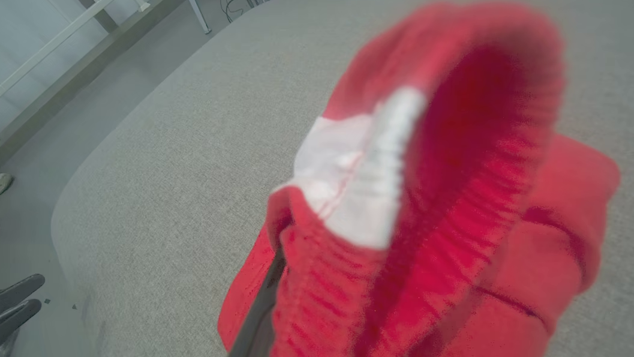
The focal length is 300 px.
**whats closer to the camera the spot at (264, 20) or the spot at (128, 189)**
The spot at (128, 189)

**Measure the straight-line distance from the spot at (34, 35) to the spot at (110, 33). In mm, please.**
Around 362 mm

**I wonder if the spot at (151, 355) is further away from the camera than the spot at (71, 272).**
No

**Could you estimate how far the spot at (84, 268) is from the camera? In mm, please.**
Around 280 mm

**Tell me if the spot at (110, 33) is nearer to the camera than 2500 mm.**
Yes

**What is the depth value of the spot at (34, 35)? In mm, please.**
Around 1403 mm

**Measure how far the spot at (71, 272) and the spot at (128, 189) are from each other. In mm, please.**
Around 105 mm

